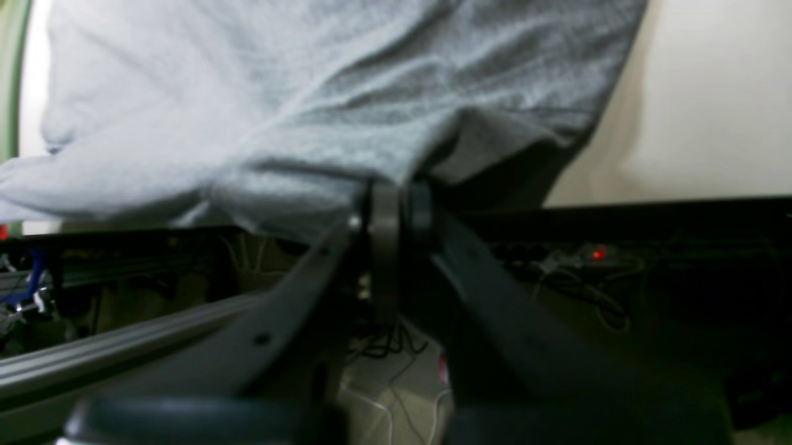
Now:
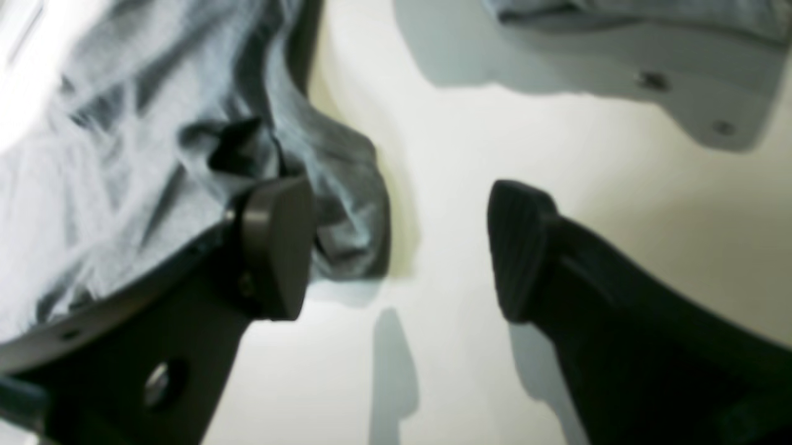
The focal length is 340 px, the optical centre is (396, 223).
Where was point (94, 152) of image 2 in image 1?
out of view
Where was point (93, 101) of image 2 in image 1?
out of view
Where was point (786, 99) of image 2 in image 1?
out of view
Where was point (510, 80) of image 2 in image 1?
out of view
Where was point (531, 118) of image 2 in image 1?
out of view
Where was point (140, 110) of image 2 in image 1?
out of view
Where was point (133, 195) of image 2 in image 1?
out of view
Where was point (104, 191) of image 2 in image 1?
out of view
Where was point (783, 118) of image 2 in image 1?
out of view
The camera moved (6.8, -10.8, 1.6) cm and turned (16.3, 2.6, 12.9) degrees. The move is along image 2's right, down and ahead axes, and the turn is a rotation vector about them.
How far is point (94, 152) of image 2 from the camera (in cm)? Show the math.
Match in image 1: out of view, so can't triangulate
Depth by eye ≈ 28.9 cm
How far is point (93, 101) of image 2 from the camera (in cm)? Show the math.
Match in image 1: out of view, so can't triangulate
Depth by eye ≈ 28.7 cm
